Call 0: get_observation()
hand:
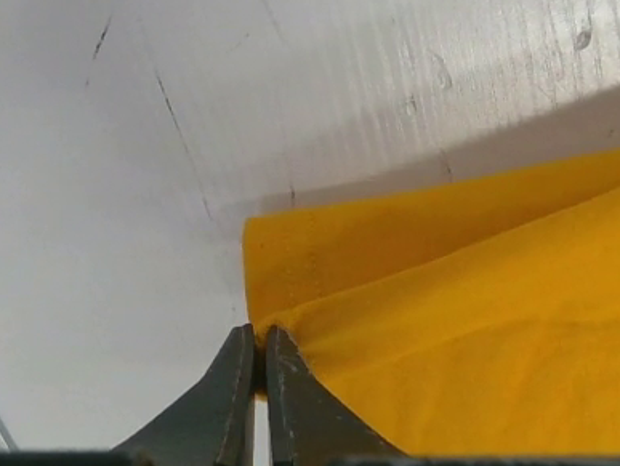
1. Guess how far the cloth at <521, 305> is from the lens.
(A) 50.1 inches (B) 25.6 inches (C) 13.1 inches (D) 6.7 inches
(D) 6.7 inches
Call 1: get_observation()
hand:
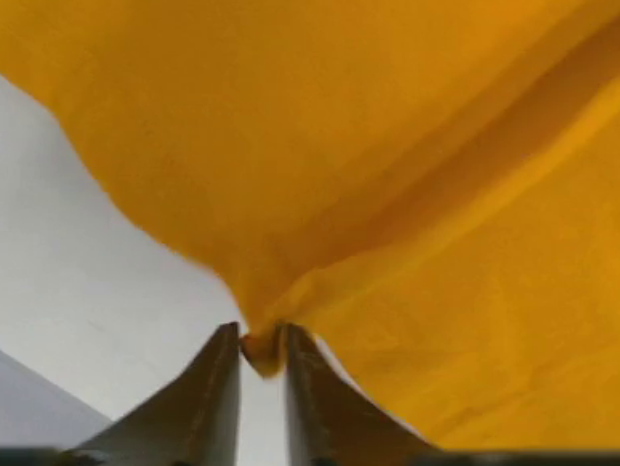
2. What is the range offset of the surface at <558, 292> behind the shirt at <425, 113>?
0.9 inches.
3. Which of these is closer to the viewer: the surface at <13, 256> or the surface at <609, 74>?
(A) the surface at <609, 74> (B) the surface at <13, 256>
(A) the surface at <609, 74>
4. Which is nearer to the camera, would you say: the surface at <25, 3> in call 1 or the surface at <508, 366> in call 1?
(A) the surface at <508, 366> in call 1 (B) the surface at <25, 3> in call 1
(B) the surface at <25, 3> in call 1
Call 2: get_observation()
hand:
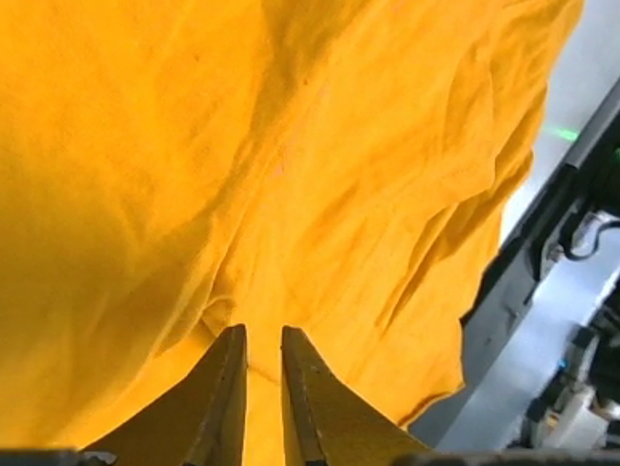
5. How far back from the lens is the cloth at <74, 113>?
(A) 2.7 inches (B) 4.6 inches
(B) 4.6 inches
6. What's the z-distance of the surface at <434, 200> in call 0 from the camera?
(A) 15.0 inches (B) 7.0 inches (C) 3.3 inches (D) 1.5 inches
(B) 7.0 inches
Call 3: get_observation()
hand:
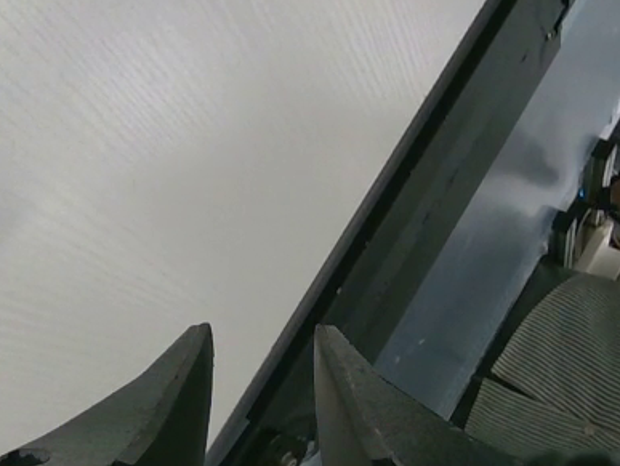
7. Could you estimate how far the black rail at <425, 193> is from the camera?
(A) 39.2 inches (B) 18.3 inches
(B) 18.3 inches
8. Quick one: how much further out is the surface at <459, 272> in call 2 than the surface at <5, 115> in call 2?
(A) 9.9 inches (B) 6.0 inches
(A) 9.9 inches
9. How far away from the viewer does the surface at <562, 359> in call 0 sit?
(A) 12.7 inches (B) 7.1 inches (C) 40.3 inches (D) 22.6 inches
(B) 7.1 inches
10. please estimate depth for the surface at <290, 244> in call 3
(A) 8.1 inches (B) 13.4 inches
(B) 13.4 inches
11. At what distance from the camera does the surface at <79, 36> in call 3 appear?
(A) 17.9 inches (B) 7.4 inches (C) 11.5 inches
(B) 7.4 inches
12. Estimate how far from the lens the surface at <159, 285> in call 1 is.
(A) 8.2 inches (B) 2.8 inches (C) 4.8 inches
(A) 8.2 inches
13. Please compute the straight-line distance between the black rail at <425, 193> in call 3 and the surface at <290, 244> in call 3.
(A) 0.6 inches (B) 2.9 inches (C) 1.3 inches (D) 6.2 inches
(D) 6.2 inches
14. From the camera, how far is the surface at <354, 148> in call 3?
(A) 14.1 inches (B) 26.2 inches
(A) 14.1 inches
